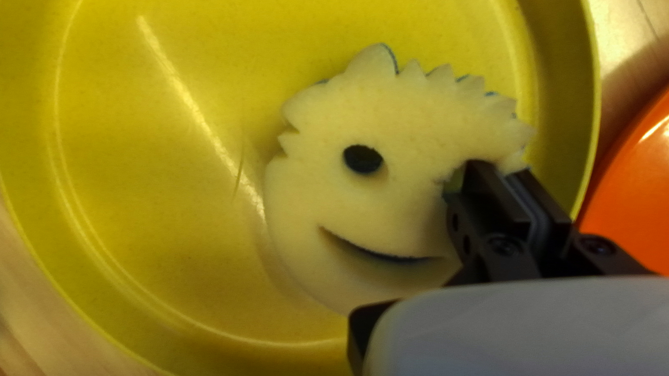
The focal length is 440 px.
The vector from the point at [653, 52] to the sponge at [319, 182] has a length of 156 millimetres.
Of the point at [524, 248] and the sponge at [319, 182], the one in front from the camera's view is the point at [524, 248].
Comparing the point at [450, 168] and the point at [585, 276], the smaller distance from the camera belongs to the point at [585, 276].
